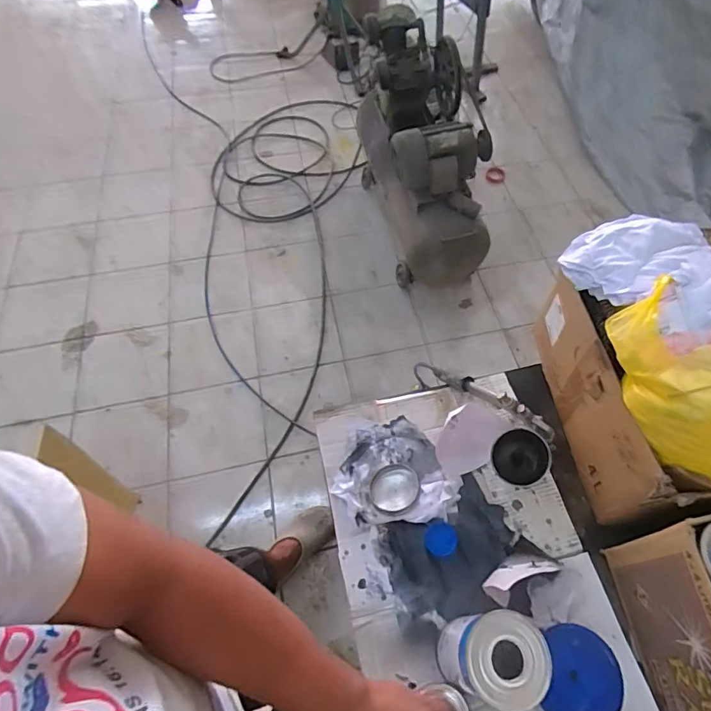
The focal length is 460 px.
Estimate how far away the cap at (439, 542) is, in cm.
66.3
